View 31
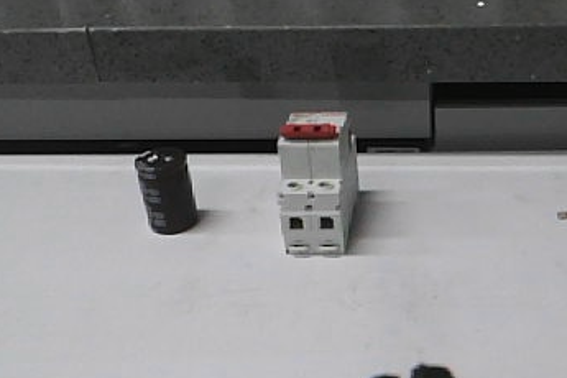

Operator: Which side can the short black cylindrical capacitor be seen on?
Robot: left
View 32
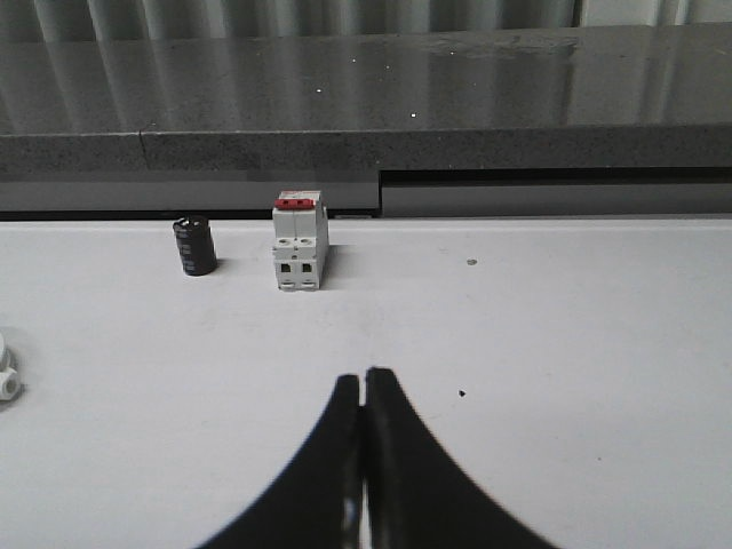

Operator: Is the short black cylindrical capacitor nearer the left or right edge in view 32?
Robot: left
